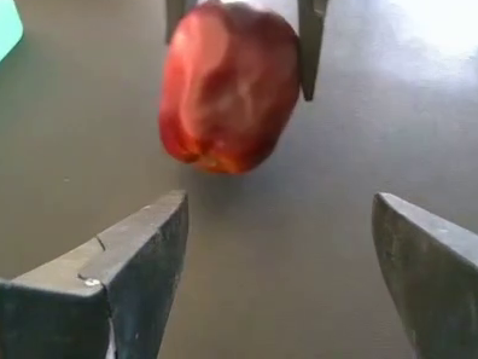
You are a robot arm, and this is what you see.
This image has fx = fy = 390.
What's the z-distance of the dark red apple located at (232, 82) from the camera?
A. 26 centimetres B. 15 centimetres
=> B. 15 centimetres
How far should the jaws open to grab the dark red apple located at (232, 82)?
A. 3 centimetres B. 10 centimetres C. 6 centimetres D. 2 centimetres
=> C. 6 centimetres
